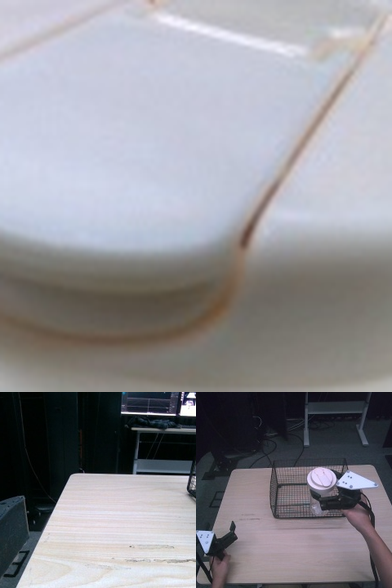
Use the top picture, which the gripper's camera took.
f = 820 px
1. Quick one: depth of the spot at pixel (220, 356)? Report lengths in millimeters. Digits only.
55
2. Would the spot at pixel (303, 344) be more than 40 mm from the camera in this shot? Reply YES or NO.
YES
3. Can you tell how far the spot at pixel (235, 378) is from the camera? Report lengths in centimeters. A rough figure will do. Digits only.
6
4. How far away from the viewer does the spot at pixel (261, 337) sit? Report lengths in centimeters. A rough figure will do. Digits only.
6
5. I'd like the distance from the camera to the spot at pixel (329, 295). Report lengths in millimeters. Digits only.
57
